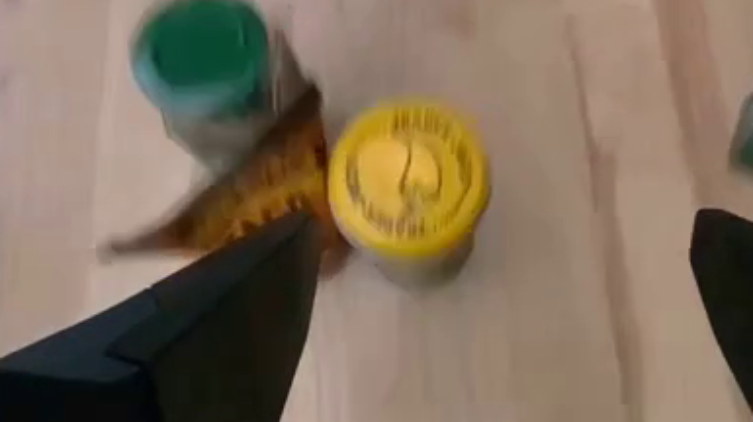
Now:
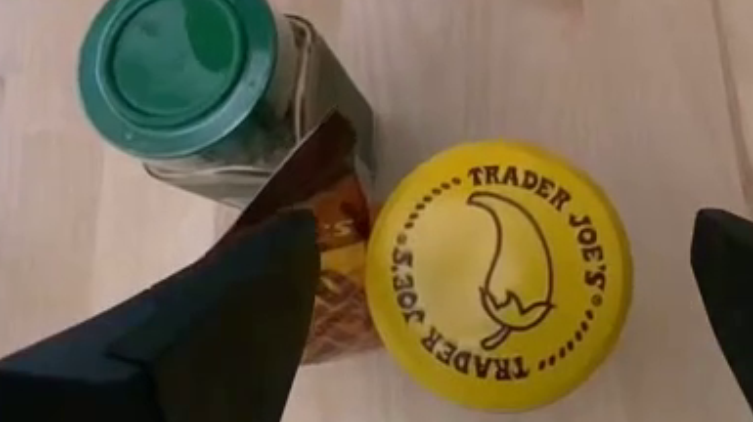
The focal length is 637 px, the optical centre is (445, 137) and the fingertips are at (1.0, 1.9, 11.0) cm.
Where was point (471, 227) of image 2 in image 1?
[392, 151]
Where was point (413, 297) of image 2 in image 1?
[358, 191]
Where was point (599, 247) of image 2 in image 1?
[468, 162]
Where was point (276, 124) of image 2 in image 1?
[261, 101]
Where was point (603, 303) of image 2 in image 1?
[469, 193]
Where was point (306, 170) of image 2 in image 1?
[284, 126]
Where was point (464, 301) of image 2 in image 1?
[389, 192]
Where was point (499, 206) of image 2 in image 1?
[409, 140]
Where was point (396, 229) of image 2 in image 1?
[346, 153]
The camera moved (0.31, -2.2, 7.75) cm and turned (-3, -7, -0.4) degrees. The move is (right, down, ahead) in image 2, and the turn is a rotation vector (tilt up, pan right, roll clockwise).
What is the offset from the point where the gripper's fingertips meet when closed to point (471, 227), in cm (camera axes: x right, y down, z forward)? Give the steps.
Same point in image 1: (392, 151)
Lens distortion: small
Without the rotation = (392, 151) rotated by (3, 7, 0.4) degrees = (470, 118)
Disparity in y = 118 − 227 = -109 px
Pixels from centre = 118 − 137 = -19 px
Depth = (focal length × move down − pixels from centre × move ahead) / disparity = (637 × (-2.2) − (-19) × 7.75) / (-109) = (-1401.4 − (-147.25)) / (-109) = -1254.15 / (-109) = 11.5 cm
Right of the camera = (x − centre x) × depth / focal length = (471 − 445) × 11.5 / 637 = 0.5 cm
Down from the camera = (y − centre y) × depth / focal length = (227 − 137) × 11.5 / 637 = 1.6 cm
From the fingertips = (right, down, depth) − fingertips = (0.5, 1.6, 11.5) − (1.0, 1.9, 11.0) = (-0.5, -0.3, 0.5) cm
Between the fingers? maybe
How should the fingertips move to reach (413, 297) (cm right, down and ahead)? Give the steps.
Same point in image 1: (358, 191)
Lens distortion: small
Without the rotation = (358, 191) rotated by (3, 7, 0.4) degrees = (436, 157)
Disparity in y = 157 − 297 = -140 px
Pixels from centre = 157 − 137 = 20 px
Depth = (focal length × move down − pixels from centre × move ahead) / disparity = (637 × (-2.2) − 20 × 7.75) / (-140) = (-1401.4 − 155) / (-140) = -1556.4 / (-140) = 11.1 cm
Right of the camera = (x − centre x) × depth / focal length = (413 − 445) × 11.1 / 637 = -0.6 cm
Down from the camera = (y − centre y) × depth / focal length = (297 − 137) × 11.1 / 637 = 2.8 cm
From the fingertips = (right, down, depth) − fingertips = (-0.6, 2.8, 11.1) − (1.0, 1.9, 11.0) = (-1.6, 0.9, 0.1) cm
Between the fingers? yes
